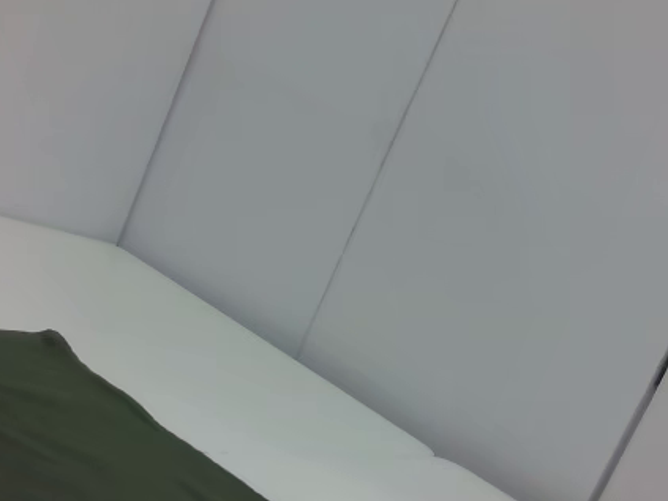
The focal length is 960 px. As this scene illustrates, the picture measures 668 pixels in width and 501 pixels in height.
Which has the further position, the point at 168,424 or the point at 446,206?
the point at 446,206

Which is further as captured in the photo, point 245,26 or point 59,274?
point 245,26

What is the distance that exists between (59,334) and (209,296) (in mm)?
456

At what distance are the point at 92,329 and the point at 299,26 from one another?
0.515 meters

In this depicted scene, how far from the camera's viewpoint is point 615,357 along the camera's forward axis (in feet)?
3.107

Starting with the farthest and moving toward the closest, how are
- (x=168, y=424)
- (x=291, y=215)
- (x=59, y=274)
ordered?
(x=291, y=215)
(x=59, y=274)
(x=168, y=424)

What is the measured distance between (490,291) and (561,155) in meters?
0.154

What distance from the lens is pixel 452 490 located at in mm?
872

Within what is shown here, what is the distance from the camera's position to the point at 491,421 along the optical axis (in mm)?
998

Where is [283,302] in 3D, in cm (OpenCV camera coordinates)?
(-6.1, 6.3, 115.8)

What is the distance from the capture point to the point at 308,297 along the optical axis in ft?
3.741

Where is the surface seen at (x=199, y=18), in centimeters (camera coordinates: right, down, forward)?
(-17.5, -30.2, 126.3)

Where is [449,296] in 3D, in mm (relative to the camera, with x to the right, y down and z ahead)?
(123, 50, 1046)

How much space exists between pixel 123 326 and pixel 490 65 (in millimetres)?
482

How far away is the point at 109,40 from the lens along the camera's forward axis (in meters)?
1.172

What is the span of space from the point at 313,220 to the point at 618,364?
0.388 metres

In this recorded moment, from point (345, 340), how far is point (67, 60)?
467 mm

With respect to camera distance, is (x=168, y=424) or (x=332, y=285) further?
(x=332, y=285)

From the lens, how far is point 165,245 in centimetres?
126.0

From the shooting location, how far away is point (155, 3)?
1203mm

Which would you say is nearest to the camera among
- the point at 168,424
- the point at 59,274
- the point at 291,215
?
the point at 168,424

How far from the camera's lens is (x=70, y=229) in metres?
1.232

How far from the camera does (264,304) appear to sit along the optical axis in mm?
1171
